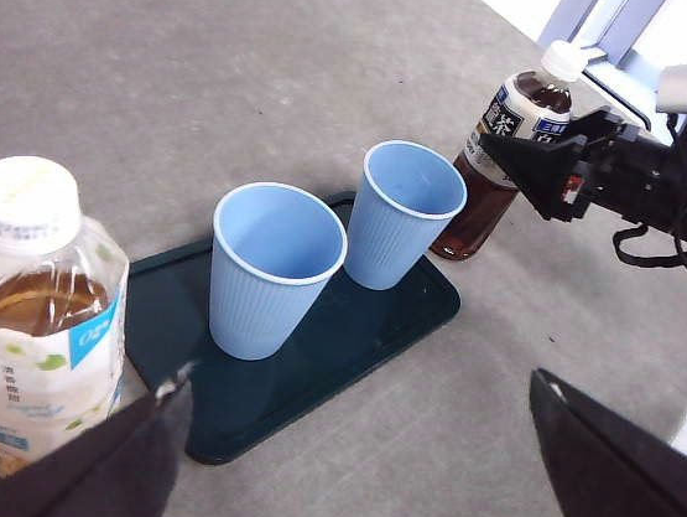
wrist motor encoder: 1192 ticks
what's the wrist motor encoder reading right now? the wrist motor encoder reads 1192 ticks.
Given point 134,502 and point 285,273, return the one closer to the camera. point 134,502
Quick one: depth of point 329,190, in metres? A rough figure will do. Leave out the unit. 0.56
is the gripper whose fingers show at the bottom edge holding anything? no, looks open and empty
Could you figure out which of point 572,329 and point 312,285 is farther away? point 572,329
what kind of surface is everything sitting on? a plain grey surface
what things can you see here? there are two light blue cups, a dark tray, two bottles of brown drink with white caps, and a black robot gripper on the right, plus dark gripper fingers at the bottom edge.
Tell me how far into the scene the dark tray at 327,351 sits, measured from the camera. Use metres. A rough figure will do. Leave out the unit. 0.43
